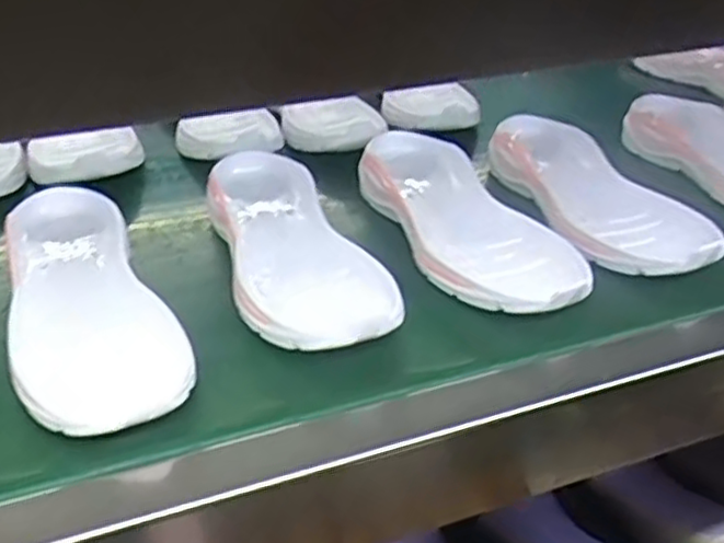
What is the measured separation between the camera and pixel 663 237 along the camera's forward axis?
55.2cm

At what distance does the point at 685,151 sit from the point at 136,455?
1.619 ft

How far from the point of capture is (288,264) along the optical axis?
0.545 metres

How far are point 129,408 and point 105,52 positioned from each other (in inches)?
11.28

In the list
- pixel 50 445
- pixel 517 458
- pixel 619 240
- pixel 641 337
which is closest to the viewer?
pixel 50 445

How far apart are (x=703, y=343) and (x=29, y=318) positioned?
1.387 ft

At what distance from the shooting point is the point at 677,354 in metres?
0.474

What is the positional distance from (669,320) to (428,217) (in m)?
0.193

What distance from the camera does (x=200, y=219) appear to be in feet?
2.038

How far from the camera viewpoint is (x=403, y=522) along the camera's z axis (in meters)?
0.842

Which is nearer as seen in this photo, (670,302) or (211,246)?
(670,302)

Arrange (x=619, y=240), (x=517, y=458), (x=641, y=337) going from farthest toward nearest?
(x=517, y=458) → (x=619, y=240) → (x=641, y=337)

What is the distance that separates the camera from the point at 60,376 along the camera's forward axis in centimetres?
42.9

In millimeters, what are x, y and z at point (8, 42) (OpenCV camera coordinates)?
(-265, -172, 571)

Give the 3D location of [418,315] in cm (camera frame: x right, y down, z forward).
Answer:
(4.0, 3.1, 53.9)

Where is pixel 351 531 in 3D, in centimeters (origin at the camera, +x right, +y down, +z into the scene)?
(-1.2, 28.6, 83.8)

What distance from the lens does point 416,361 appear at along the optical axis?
49.4 centimetres

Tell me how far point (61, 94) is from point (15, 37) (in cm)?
5.0

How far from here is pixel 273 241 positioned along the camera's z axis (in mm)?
559

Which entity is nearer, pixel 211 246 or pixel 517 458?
pixel 211 246

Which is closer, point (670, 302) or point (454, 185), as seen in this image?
point (670, 302)

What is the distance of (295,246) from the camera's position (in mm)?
561

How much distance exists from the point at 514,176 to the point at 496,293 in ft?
0.578
